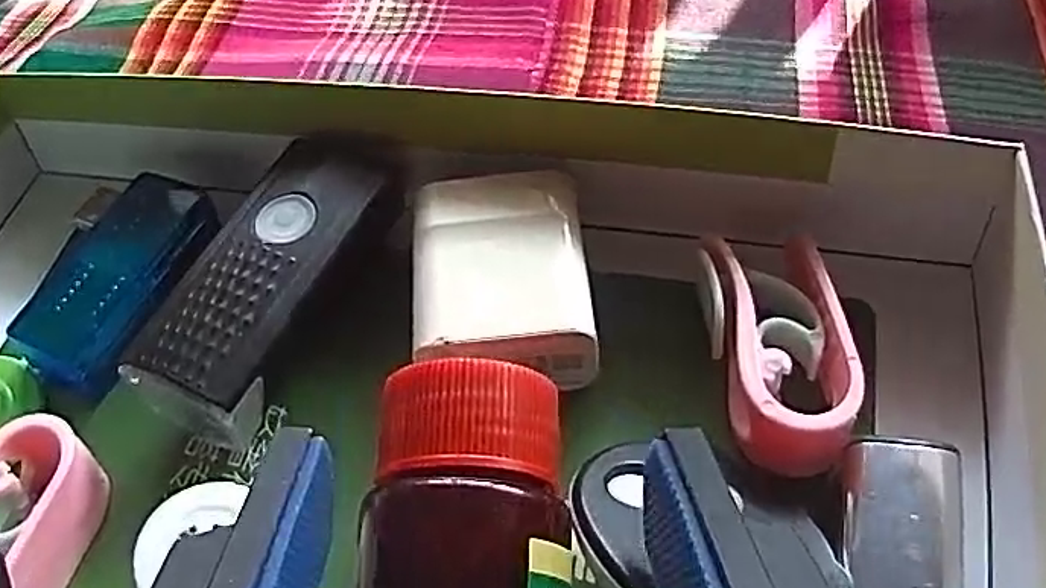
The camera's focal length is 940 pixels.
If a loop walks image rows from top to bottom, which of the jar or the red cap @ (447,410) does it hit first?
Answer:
the red cap
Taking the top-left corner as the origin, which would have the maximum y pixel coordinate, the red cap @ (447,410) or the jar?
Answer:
the jar
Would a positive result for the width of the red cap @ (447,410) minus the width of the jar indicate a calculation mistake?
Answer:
yes
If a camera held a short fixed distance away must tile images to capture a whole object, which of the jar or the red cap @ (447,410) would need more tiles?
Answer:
the jar
